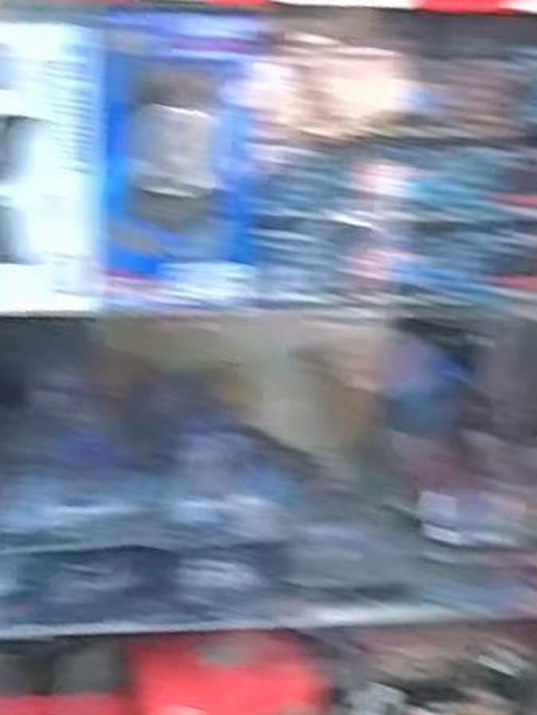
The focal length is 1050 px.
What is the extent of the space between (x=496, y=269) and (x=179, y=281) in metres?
0.218

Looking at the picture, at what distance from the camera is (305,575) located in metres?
0.813

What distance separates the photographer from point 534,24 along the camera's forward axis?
0.684 meters

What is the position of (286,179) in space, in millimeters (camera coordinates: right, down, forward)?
(11, -118, 701)

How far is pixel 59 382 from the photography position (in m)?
1.083

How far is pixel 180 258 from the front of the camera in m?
0.696

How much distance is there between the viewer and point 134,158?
683 millimetres

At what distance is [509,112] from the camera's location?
2.291 feet

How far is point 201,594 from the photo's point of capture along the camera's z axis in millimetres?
790

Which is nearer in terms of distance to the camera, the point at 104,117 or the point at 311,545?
the point at 104,117

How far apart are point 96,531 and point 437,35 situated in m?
0.420

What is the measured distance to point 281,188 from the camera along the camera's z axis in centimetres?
70.0

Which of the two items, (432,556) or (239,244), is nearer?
(239,244)

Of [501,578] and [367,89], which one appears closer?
[367,89]

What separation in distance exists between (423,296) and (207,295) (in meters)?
0.147

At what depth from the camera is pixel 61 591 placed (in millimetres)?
814

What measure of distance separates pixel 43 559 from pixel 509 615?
36.2 cm

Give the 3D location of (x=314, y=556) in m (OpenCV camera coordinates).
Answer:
(0.036, 0.155, 0.813)

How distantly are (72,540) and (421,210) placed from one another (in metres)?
0.340

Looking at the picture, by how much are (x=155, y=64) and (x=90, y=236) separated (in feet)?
0.383

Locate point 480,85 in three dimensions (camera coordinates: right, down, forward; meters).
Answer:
(0.138, -0.177, 0.695)
